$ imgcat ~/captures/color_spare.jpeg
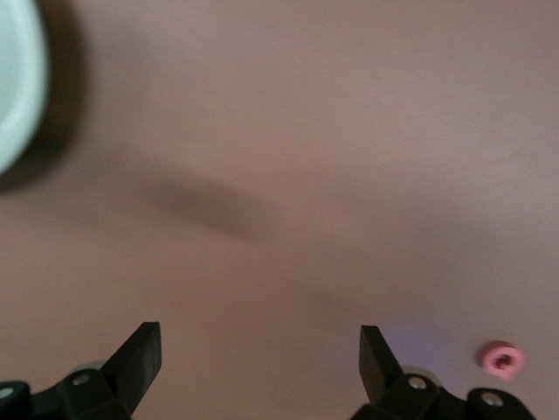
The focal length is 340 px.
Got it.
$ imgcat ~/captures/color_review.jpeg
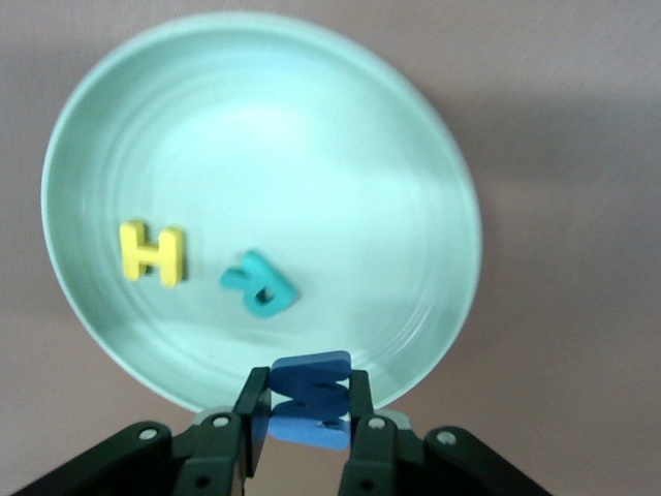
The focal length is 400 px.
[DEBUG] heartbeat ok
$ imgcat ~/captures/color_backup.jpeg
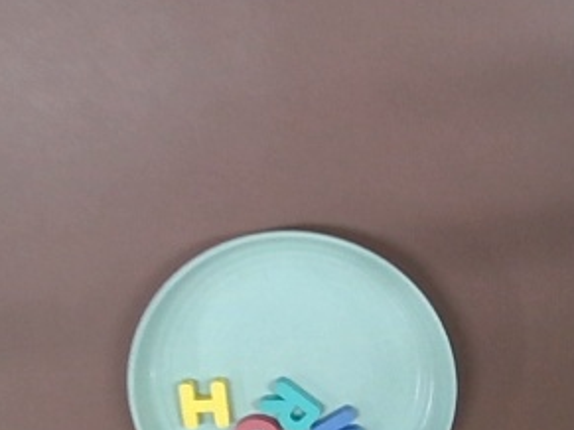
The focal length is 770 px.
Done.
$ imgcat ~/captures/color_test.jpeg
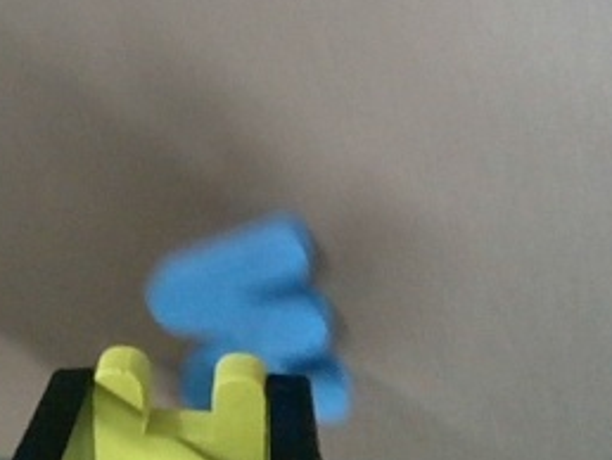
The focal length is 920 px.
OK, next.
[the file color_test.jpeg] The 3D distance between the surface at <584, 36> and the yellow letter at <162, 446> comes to 9.6 cm.
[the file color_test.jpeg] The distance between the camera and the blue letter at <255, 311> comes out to 17.3 cm.
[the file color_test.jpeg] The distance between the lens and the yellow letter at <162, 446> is 15.3 cm.
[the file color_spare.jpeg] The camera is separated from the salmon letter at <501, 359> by 30.7 cm.
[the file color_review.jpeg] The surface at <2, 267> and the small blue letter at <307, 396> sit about 20.2 cm from each other.
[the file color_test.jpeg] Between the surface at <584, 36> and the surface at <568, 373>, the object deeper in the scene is the surface at <568, 373>.
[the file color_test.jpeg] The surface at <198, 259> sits 17.4 cm from the camera.
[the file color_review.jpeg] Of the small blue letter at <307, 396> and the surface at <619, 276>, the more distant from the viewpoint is the surface at <619, 276>.
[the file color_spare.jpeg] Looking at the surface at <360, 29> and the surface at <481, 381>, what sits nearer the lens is the surface at <360, 29>.
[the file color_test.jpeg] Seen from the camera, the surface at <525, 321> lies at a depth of 17.5 cm.
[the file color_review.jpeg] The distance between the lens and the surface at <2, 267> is 22.8 cm.
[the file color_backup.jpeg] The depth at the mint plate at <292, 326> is 47.8 cm.
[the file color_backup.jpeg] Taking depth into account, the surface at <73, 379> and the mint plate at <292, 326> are 14.8 cm apart.
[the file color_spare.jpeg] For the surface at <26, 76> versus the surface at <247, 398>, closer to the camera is the surface at <26, 76>.
